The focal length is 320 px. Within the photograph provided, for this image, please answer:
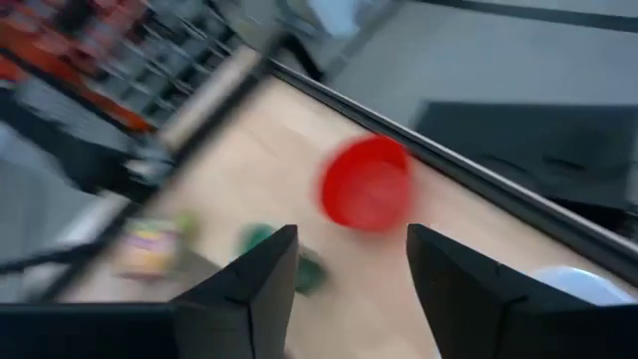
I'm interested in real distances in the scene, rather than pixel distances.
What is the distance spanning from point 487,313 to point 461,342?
0.015m

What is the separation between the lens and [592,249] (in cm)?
25.9

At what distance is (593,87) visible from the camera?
1.186 metres

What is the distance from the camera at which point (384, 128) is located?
1.424ft

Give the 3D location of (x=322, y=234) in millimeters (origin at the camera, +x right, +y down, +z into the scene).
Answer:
(2, 68, 411)

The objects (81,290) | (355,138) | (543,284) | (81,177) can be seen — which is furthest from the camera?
(81,290)

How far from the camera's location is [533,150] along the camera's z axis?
0.678 metres

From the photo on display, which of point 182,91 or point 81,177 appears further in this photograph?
point 182,91

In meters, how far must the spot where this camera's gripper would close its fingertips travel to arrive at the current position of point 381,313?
0.253

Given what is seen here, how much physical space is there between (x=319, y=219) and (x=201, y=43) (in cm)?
199.2

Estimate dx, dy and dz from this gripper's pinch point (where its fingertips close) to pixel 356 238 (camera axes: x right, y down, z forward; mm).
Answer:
(32, 49, 275)

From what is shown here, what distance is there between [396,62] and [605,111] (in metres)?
1.262

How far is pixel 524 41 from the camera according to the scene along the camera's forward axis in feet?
4.726

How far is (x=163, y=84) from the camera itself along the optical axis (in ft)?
6.696

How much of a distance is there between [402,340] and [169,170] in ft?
1.777

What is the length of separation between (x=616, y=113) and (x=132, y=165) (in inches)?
38.93

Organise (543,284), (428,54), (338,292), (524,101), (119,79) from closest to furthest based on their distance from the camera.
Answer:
(543,284) < (338,292) < (524,101) < (428,54) < (119,79)

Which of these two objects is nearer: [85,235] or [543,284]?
[543,284]

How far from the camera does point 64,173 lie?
55.1cm

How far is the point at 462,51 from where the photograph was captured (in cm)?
159.1

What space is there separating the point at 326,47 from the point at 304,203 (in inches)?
78.49

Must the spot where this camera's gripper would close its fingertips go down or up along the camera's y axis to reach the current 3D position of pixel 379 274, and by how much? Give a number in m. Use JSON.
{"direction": "down", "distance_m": 0.082}

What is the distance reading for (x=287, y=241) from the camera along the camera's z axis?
0.089 m

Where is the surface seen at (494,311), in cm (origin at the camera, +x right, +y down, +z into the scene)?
(3.3, 2.5, 6.0)

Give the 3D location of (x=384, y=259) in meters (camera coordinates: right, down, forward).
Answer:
(0.070, 0.086, 0.354)

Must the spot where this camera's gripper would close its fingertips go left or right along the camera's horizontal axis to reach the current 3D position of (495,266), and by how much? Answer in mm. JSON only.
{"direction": "right", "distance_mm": 29}

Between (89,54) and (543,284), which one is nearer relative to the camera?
(543,284)
